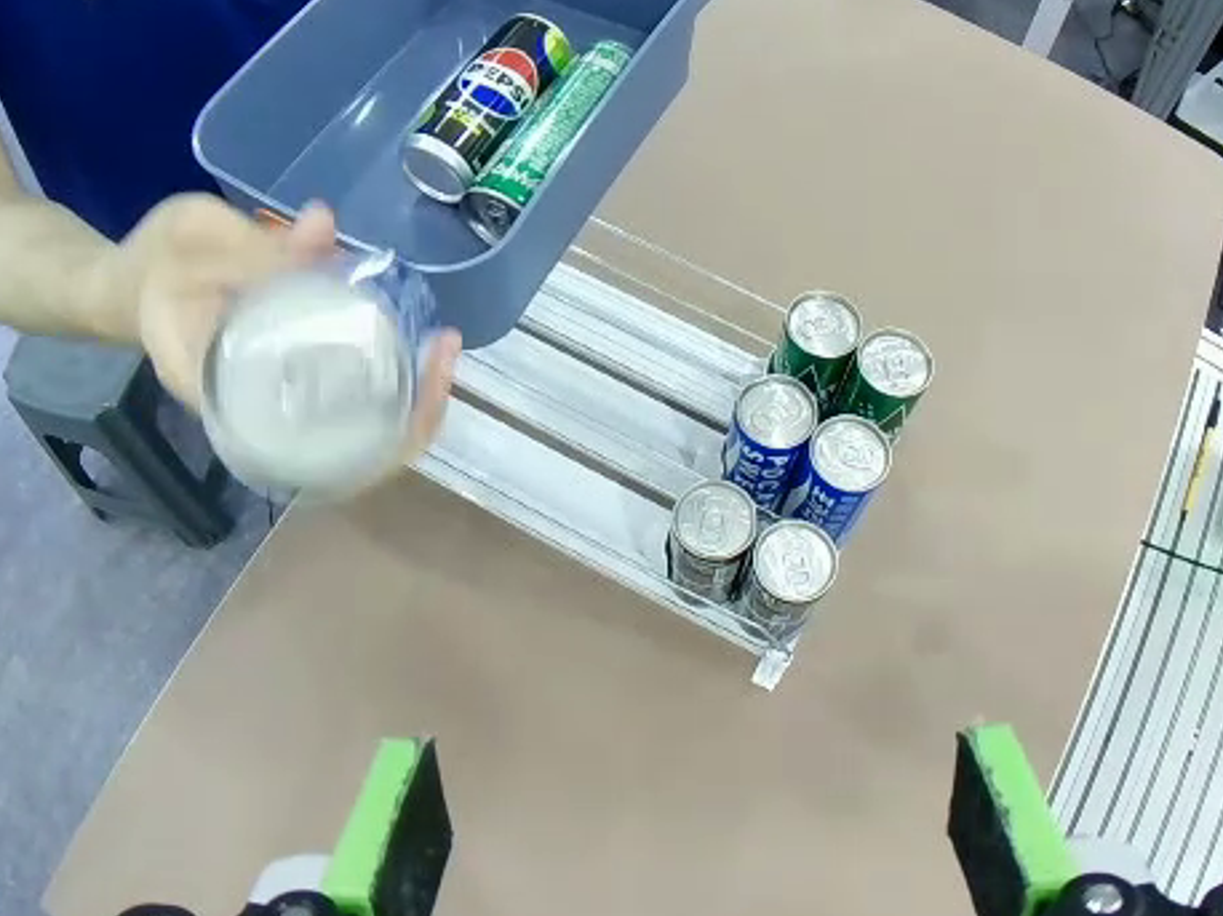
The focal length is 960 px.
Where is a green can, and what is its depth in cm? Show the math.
Pixel: (895, 364)
Endpoints: (854, 361), (920, 396)
Apparent span = √((920 - 854)² + (396 - 361)²) = 75 px
Physical span ≈ 4.9 cm
Distance from the camera = focal length · physical span / apparent span = 960 · 4.9 / 75 = 62.7 cm
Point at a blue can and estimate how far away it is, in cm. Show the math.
Pixel: (770, 428)
Endpoints: (732, 424), (801, 453)
Apparent span = √((801 - 732)² + (453 - 424)²) = 75 px
Physical span ≈ 4.6 cm
Distance from the camera = focal length · physical span / apparent span = 960 · 4.6 / 75 = 58.9 cm
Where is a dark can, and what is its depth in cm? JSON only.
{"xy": [516, 68], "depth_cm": 50.9}
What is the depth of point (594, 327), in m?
0.767
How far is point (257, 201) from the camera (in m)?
0.447
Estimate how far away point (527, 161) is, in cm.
49.6
